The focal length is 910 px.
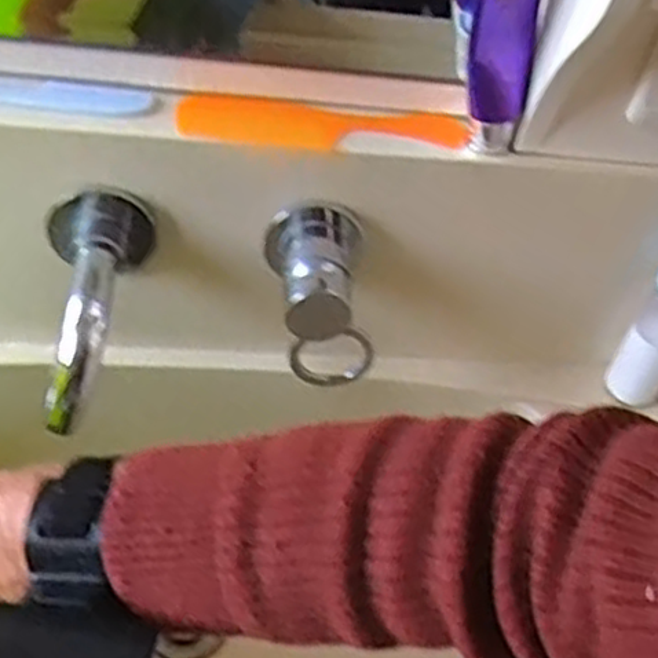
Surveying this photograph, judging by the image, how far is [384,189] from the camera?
0.598 metres

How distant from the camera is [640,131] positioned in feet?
1.895

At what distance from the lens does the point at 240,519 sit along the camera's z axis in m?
0.360

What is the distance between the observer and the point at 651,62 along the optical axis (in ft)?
1.770

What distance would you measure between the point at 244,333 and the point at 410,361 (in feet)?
0.426

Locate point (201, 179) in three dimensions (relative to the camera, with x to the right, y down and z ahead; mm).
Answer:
(-81, -95, 584)

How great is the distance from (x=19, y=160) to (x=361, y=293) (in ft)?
0.811

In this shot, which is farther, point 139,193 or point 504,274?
point 504,274

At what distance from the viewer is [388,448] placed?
36.0cm

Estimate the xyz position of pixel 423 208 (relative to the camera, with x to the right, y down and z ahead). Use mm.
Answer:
(64, -81, 611)

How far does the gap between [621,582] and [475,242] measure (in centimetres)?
38.4

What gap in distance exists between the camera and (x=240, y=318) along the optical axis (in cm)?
65.6

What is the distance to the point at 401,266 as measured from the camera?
650mm

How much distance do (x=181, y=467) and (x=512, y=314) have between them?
375 mm

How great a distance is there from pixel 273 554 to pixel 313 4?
27.80 inches

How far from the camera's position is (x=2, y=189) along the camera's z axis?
1.903 feet

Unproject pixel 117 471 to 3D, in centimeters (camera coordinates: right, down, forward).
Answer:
(-8.8, 5.9, 39.0)

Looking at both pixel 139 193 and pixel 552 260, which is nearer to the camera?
pixel 139 193

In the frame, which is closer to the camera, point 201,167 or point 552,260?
point 201,167

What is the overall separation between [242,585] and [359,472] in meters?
0.064

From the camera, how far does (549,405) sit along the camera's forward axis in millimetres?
714
